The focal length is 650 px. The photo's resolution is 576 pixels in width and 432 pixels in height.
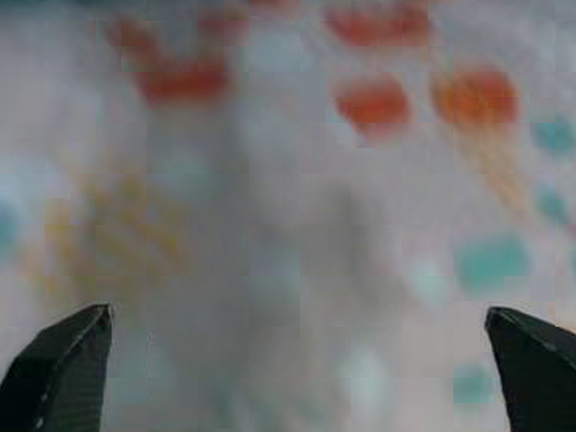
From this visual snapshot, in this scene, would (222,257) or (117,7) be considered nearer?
(222,257)

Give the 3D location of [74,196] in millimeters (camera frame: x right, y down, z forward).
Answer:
(-71, -6, 211)

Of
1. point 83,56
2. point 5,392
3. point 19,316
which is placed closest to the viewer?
point 5,392

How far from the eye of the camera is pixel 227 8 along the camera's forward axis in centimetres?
29.2

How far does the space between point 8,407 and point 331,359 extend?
13.4cm

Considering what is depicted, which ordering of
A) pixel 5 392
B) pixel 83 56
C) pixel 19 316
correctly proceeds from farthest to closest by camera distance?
pixel 83 56, pixel 19 316, pixel 5 392

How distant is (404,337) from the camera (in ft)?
0.680

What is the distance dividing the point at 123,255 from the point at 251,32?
0.405 feet

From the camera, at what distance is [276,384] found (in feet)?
0.624

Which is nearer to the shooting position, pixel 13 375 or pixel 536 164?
pixel 13 375

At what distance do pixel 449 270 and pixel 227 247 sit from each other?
76 mm

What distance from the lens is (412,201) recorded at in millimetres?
234

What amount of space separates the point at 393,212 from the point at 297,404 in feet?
0.256

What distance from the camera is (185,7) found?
29.0 centimetres

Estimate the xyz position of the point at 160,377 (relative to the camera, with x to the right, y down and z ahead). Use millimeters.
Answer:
(-37, 47, 184)

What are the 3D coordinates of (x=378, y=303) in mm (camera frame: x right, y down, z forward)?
(29, 29, 211)

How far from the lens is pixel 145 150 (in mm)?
228

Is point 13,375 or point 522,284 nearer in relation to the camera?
point 13,375

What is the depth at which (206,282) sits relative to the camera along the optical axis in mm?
203

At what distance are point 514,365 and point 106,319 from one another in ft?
0.219

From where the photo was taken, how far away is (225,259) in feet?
0.684

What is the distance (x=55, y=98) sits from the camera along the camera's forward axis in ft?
0.770

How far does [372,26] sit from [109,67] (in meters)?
0.118
